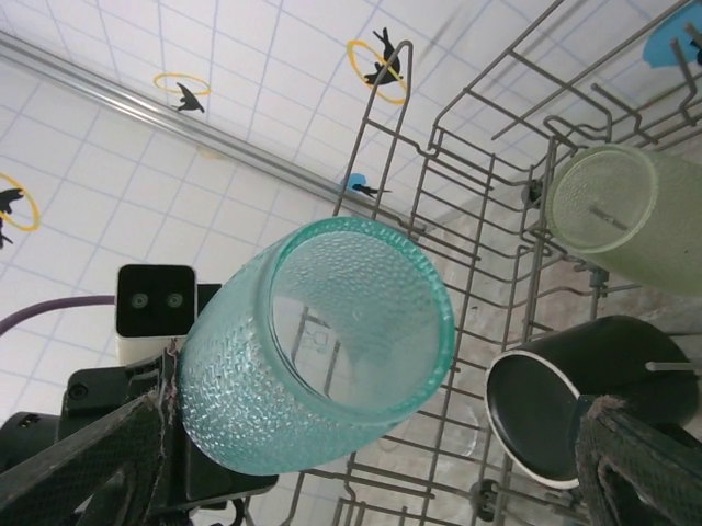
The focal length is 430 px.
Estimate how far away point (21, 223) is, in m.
0.664
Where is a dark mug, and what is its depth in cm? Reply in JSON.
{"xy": [538, 380], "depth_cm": 24.6}
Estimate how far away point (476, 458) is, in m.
0.456
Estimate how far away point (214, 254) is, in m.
0.760
